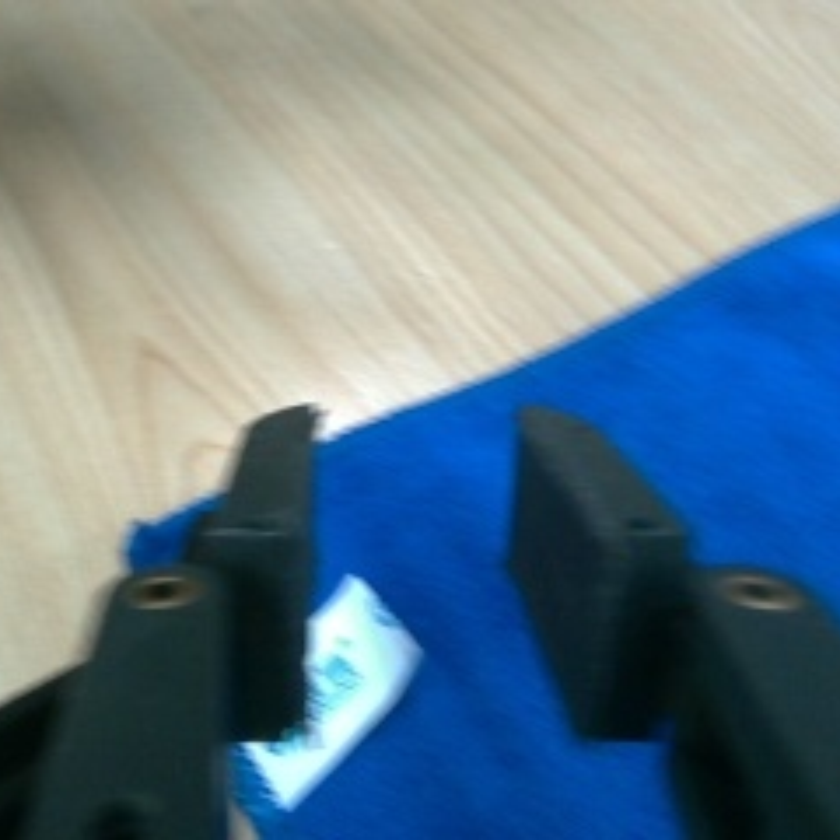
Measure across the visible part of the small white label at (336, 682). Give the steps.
Actual span ~ 3.5 cm
Edges: (263, 774), (390, 615)
Span in pixels = sqrt((390 - 263)**2 + (774 - 615)**2) = 203 px
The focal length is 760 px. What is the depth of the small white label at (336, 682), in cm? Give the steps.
Distance from the camera = focal length * actual span / span in pixels = 760 * 3.5 / 203 = 13.1 cm
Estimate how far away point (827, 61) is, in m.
0.233
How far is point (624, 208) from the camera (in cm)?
20.1
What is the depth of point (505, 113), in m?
0.220
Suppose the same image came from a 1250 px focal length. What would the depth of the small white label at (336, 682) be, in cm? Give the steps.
Distance from the camera = focal length * actual span / span in pixels = 1250 * 3.5 / 203 = 21.6 cm
